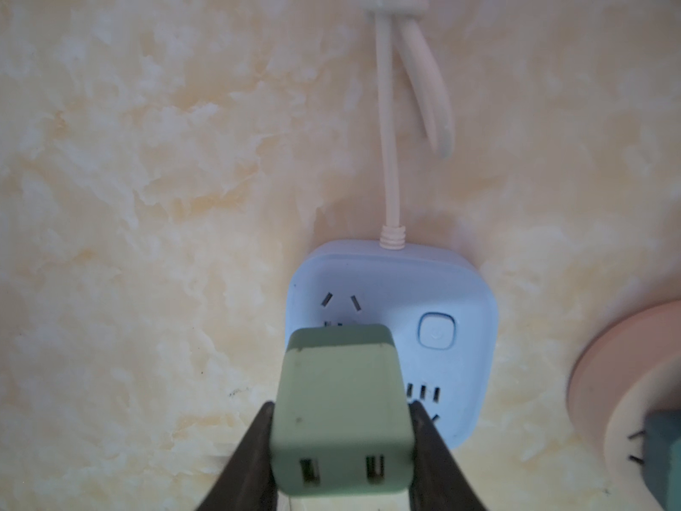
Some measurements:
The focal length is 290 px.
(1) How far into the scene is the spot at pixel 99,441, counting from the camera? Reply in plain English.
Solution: Around 23.3 cm.
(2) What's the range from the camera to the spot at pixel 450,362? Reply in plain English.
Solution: It's about 13.1 cm away.
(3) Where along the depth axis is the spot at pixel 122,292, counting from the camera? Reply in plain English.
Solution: That's 19.0 cm.
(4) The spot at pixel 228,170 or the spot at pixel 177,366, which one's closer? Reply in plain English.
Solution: The spot at pixel 228,170 is nearer.
